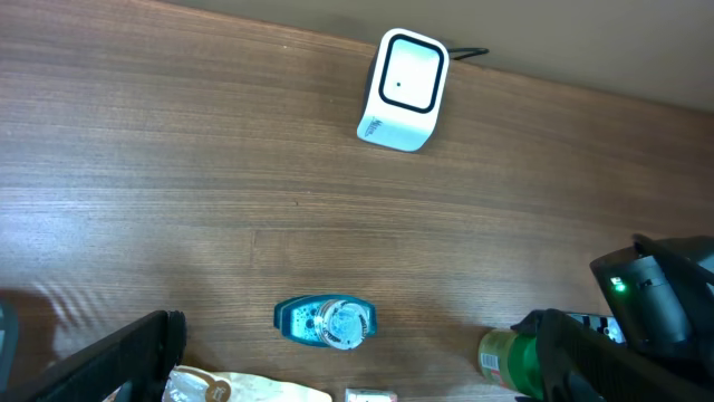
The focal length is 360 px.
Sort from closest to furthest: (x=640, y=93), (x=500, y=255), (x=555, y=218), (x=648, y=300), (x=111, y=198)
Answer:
(x=648, y=300) < (x=111, y=198) < (x=500, y=255) < (x=555, y=218) < (x=640, y=93)

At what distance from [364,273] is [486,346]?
165mm

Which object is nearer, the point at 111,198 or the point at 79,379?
the point at 79,379

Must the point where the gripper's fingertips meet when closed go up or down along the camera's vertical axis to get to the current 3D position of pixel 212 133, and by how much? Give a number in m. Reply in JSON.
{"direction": "up", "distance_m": 0.115}

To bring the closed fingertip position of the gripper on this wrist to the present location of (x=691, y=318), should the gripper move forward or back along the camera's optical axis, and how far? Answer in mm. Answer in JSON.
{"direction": "forward", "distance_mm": 114}

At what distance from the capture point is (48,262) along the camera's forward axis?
34.8 cm

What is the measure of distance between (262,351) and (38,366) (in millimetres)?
197

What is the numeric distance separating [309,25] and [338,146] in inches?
7.39

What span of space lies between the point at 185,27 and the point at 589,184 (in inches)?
24.72

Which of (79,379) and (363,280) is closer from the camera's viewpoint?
(79,379)

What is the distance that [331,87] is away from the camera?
48.9 cm

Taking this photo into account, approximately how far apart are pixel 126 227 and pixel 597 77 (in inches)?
28.90

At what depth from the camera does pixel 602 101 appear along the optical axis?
631 mm

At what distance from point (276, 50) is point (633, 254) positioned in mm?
448

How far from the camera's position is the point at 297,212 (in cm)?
42.9

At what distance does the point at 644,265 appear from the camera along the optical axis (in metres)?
0.223

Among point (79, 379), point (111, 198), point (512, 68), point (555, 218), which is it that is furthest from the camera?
point (512, 68)

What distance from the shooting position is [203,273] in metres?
0.383

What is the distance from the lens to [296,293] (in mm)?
403

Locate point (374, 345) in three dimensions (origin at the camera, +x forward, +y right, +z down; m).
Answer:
(0.411, 0.019, 0.164)

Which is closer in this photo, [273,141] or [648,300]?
[648,300]

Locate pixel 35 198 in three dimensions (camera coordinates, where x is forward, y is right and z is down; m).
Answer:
(0.360, -0.325, -0.004)

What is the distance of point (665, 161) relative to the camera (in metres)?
0.632

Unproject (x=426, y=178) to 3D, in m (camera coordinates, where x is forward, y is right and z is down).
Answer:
(0.490, 0.094, -0.032)

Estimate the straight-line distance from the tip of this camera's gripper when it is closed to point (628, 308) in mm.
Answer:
226

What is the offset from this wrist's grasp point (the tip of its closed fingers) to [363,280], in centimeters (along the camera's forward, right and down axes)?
(33.3, 0.8, 5.9)

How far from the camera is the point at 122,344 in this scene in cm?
7.5
